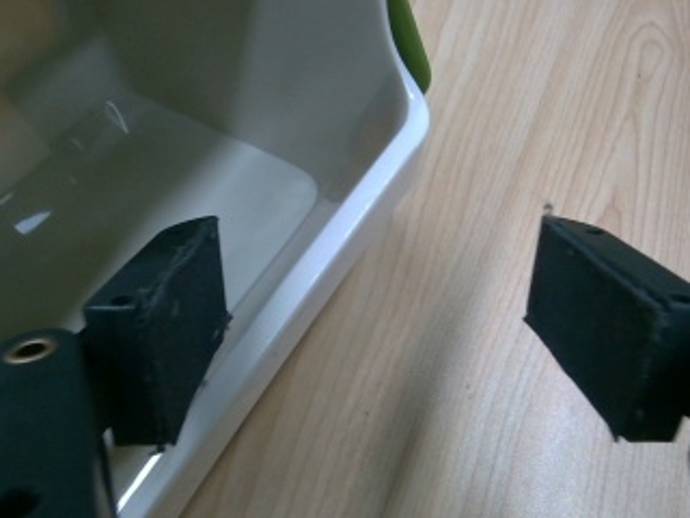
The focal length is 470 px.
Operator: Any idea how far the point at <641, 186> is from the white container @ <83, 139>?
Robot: 237 millimetres
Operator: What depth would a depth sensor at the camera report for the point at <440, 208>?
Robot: 185 millimetres
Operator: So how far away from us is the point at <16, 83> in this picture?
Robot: 181 millimetres
